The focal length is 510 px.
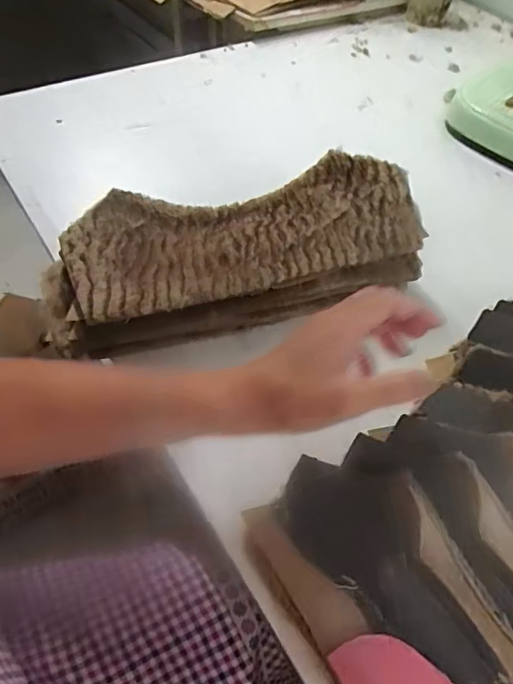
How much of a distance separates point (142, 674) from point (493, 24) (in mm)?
1227

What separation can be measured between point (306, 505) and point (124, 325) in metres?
0.220

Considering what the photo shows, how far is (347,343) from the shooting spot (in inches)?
12.55

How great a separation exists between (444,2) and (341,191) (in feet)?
2.343

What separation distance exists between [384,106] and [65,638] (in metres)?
0.791

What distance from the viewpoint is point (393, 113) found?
78.7cm

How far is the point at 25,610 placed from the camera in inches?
15.76

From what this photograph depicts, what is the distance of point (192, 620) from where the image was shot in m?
0.397

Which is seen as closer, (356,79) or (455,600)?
(455,600)

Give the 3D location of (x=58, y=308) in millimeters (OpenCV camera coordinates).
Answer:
(-181, -31, 470)

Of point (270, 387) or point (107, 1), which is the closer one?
point (270, 387)

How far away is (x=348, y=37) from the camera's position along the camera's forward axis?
94.7cm

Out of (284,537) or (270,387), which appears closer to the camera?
(270,387)

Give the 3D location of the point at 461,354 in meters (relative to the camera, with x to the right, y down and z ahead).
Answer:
(0.181, 0.011, 0.453)

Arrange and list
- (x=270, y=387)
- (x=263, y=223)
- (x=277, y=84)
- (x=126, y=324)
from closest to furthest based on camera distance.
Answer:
(x=270, y=387) < (x=126, y=324) < (x=263, y=223) < (x=277, y=84)

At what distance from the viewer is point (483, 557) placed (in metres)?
0.330

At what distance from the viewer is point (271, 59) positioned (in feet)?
2.889

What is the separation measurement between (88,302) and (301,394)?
22.6cm

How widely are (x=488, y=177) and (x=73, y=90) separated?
0.632m

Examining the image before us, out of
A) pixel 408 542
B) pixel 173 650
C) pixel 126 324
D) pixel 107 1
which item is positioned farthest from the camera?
pixel 107 1

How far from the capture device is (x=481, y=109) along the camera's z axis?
2.391 feet

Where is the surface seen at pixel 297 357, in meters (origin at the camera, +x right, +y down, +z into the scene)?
(0.025, 0.009, 0.312)

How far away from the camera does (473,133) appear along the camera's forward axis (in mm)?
734
